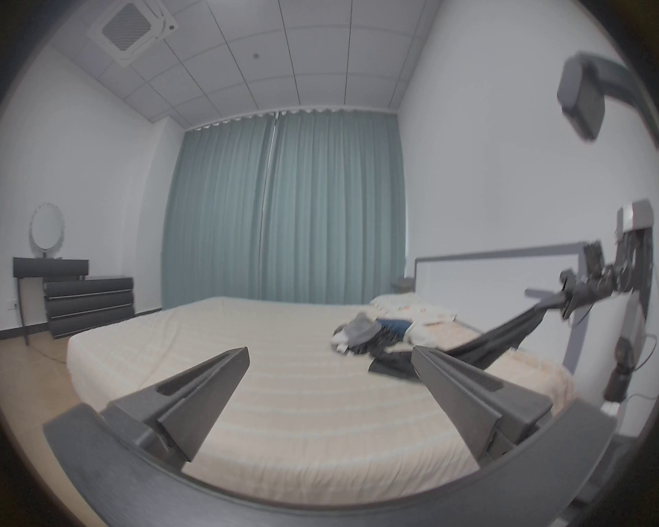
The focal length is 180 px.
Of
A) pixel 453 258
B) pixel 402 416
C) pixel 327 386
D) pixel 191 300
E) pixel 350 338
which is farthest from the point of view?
pixel 191 300

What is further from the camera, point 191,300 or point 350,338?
point 191,300

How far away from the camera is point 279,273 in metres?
2.009

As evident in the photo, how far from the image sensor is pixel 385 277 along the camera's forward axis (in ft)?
6.594

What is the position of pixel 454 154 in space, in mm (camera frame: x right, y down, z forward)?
(899, -777, 983)

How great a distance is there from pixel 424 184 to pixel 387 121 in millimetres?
1302

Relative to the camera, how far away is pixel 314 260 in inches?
78.83

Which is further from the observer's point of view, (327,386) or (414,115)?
(414,115)

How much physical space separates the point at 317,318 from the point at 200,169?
2.612 metres

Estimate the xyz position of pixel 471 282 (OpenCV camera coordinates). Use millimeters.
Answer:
(839, 113, 872)

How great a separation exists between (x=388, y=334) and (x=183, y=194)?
118.04 inches

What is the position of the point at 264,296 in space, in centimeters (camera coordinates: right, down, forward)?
(-76.2, 39.5, 201.0)

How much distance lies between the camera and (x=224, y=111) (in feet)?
6.121

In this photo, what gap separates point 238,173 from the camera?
202.2cm

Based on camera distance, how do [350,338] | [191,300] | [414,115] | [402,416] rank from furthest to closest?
[191,300] > [414,115] > [350,338] > [402,416]

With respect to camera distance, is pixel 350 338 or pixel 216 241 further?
pixel 216 241

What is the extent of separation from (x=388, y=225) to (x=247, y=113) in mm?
2579

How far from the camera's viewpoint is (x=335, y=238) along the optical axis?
6.565 ft

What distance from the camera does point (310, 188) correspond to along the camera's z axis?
2.009 meters

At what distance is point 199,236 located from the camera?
202.8cm

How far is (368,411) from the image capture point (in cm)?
37.1

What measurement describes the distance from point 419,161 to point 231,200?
222.1 centimetres

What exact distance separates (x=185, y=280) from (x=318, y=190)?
2.138m
